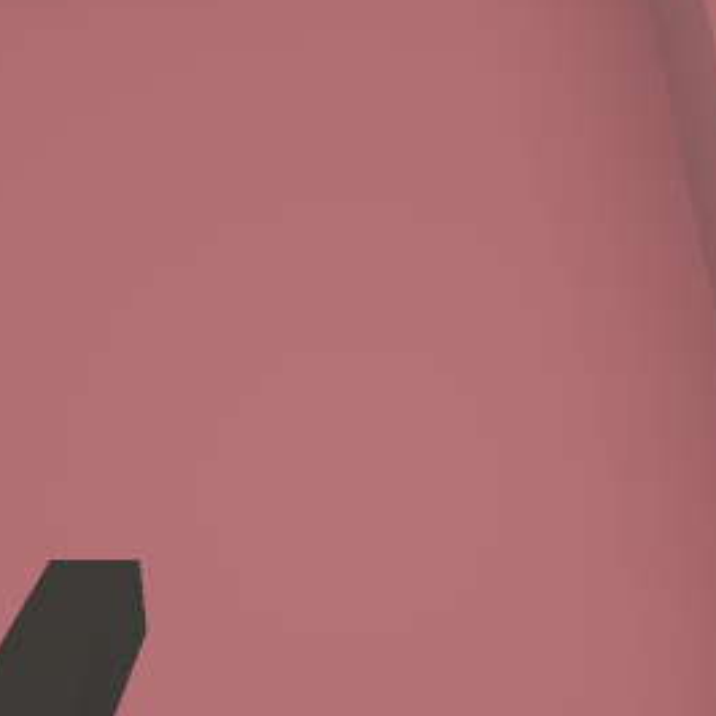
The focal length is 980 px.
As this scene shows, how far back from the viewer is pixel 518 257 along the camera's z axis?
0.662 feet

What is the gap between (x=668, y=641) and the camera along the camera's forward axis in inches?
7.57

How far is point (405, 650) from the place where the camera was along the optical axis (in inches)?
7.56

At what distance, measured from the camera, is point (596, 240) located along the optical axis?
0.202m

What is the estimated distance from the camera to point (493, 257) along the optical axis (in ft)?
0.662

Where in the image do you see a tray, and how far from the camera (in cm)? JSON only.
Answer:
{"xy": [270, 343], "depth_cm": 19.9}
